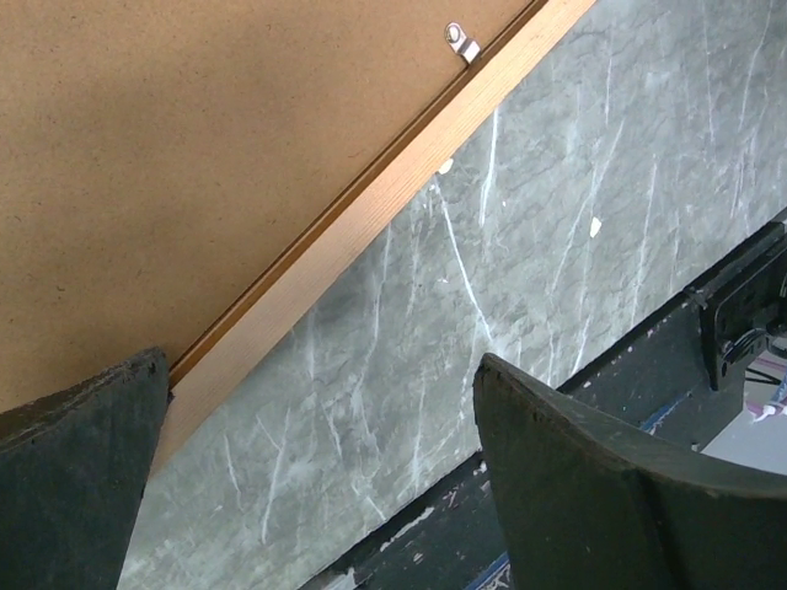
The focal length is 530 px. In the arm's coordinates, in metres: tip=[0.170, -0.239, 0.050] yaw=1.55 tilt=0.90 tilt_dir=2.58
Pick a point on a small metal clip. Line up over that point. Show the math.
Small metal clip: pixel (464, 46)
Going straight down, the gripper lands at: (277, 341)
Error right in the image ≈ 0.074 m
Error up in the image ≈ 0.102 m
Image right, in the arm's axes = (cos(yaw), sin(yaw)) = (cos(1.55), sin(1.55)) = (0.021, 1.000)
Image up, in the arm's axes = (-sin(yaw), cos(yaw)) = (-1.000, 0.021)
Move = error right × image right + error up × image up = 0.074 × (0.021, 1.000) + 0.102 × (-1.000, 0.021) = (-0.100, 0.076) m
New position = tip + move = (0.170, -0.239) + (-0.100, 0.076) = (0.070, -0.163) m
Distance to move = √((-0.100)² + 0.076²) = 0.126 m
Lined up to begin with (within 0.02 m)? 0.126 ≥ 0.02, so no
